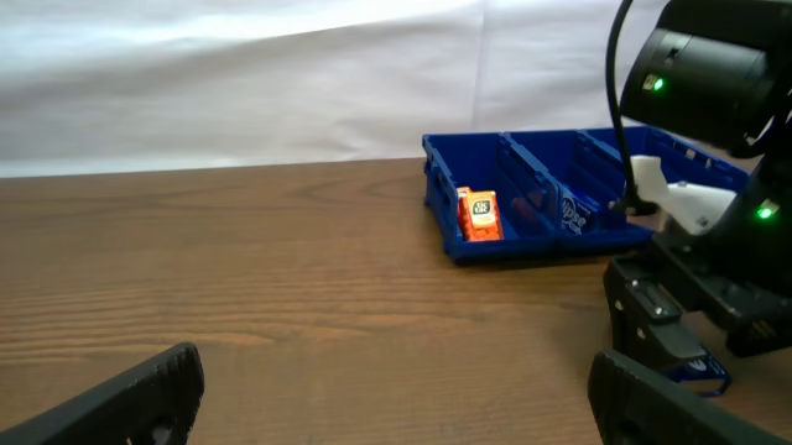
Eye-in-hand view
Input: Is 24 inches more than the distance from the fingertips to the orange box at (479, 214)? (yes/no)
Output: yes
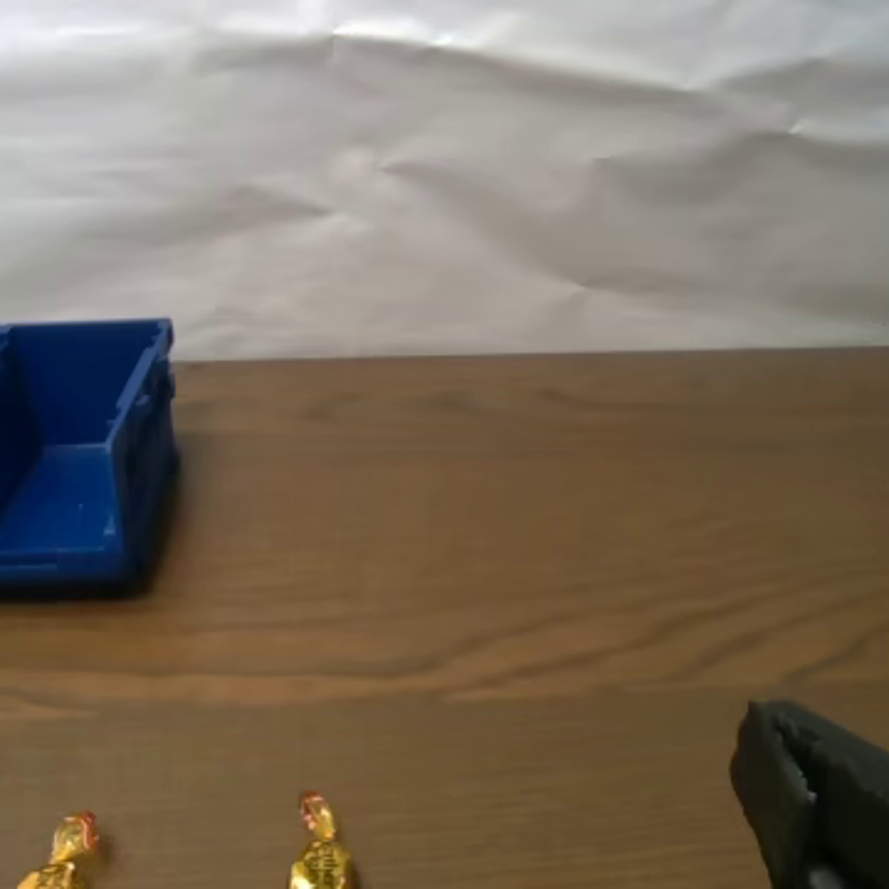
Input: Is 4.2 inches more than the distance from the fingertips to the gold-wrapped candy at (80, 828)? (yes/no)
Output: no
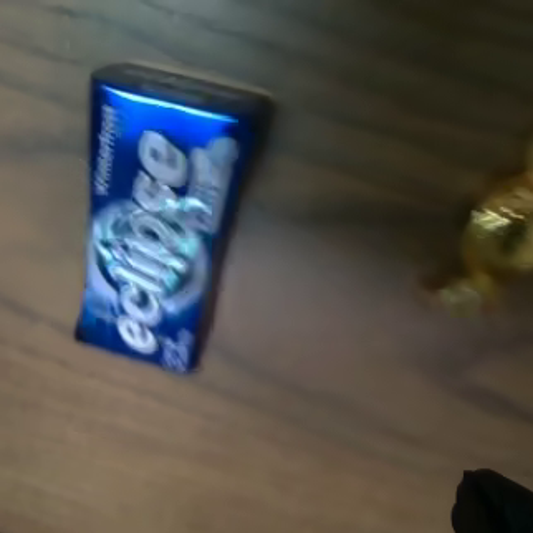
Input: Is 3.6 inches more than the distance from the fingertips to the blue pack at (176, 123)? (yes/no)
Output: yes
